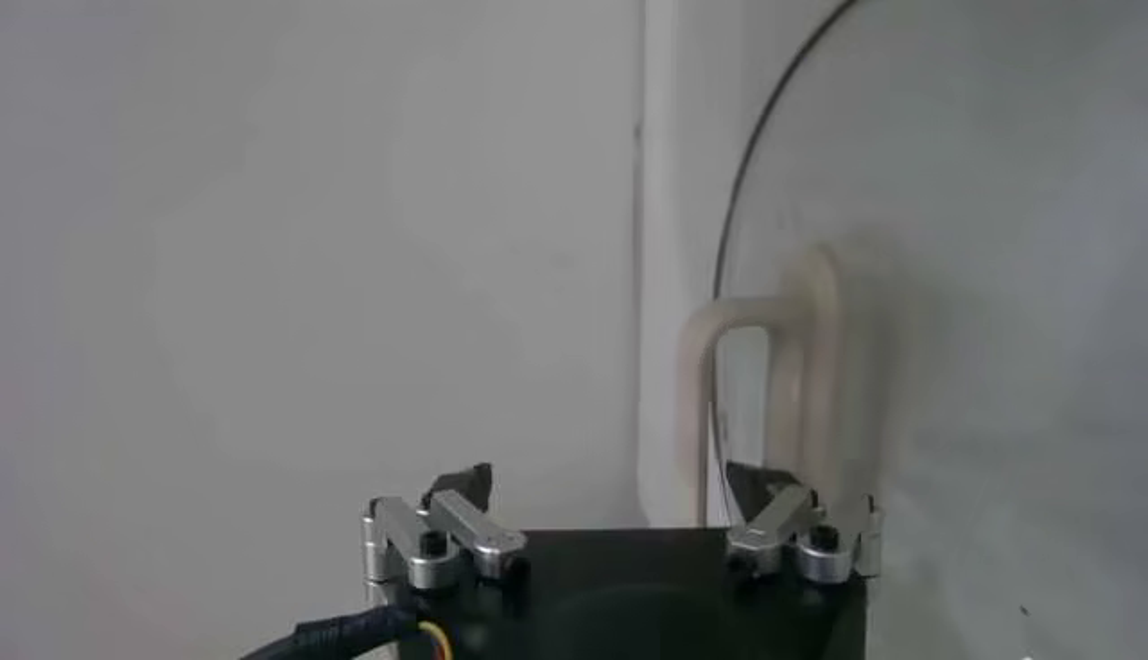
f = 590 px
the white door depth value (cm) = 14.5
